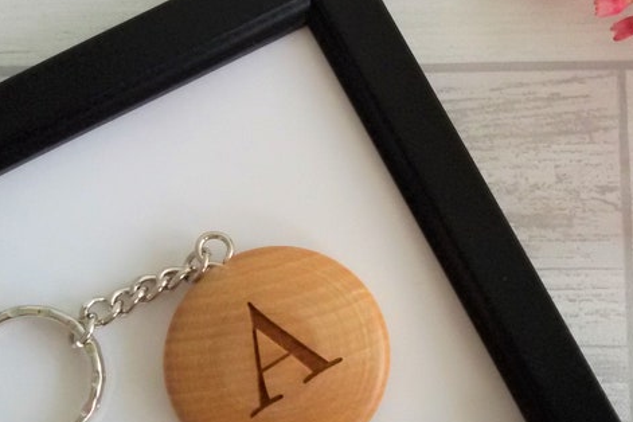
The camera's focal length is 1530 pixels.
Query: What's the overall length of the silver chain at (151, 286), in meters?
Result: roughly 0.03 m
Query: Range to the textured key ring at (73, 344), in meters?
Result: roughly 0.27 m
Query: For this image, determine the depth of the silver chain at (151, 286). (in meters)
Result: roughly 0.28 m
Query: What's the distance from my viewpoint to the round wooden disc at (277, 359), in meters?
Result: roughly 0.27 m
